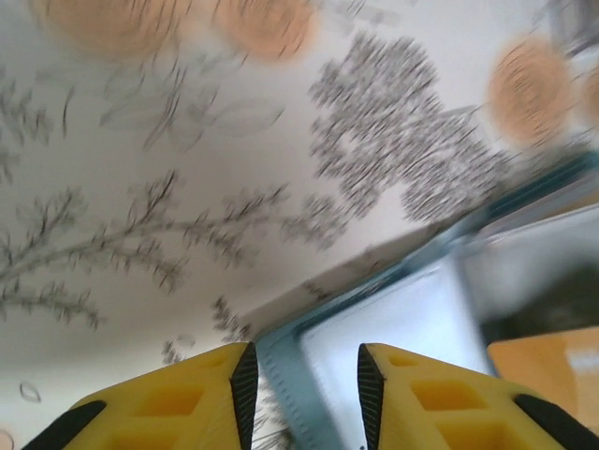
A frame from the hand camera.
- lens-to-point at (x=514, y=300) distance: 0.132 m
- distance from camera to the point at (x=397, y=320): 0.130 m
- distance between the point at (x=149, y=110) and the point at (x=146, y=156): 0.013 m
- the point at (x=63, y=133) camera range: 0.095 m
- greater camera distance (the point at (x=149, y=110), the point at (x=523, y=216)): the point at (x=523, y=216)
